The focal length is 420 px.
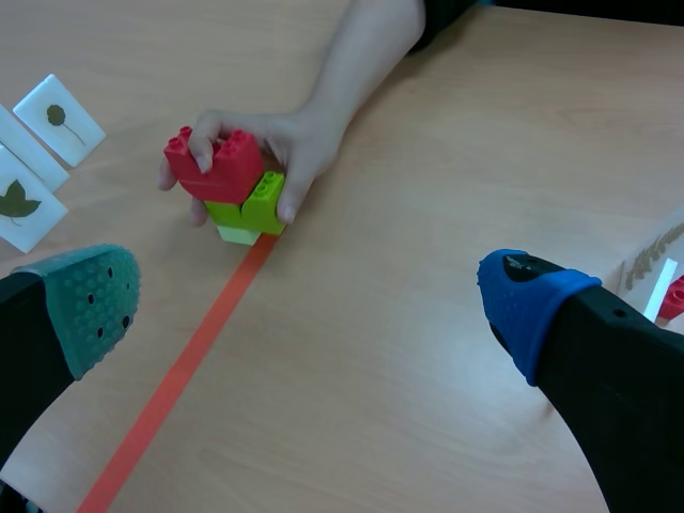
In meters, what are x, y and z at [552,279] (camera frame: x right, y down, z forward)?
(0.043, 0.005, 0.088)

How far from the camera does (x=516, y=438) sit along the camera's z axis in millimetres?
289

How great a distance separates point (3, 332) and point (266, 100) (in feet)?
1.606

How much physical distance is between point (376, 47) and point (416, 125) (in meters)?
0.094

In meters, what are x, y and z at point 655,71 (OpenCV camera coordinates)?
(0.353, -0.211, 0.474)

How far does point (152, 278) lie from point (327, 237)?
17.0 centimetres

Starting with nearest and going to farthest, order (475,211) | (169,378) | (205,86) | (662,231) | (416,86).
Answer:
(662,231) → (169,378) → (475,211) → (416,86) → (205,86)

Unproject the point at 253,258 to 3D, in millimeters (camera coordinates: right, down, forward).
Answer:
(-89, 3, 393)

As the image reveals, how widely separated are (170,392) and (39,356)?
0.910 feet

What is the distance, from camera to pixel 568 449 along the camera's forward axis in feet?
0.926

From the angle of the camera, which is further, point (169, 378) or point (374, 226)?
point (374, 226)

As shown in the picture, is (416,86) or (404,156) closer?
(404,156)

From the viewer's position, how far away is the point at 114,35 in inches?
25.39

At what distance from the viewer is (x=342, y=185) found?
430 mm

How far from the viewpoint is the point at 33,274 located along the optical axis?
0.083 m

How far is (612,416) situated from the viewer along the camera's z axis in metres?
0.072

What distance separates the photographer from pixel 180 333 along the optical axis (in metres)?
0.359

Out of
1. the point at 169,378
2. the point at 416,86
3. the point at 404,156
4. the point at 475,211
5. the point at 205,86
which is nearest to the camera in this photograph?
the point at 169,378

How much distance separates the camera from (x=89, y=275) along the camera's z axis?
0.093m

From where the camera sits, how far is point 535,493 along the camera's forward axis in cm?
27.1

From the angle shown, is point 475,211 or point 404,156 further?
point 404,156

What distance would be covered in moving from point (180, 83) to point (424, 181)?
0.366m

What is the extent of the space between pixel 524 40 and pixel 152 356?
0.562 metres
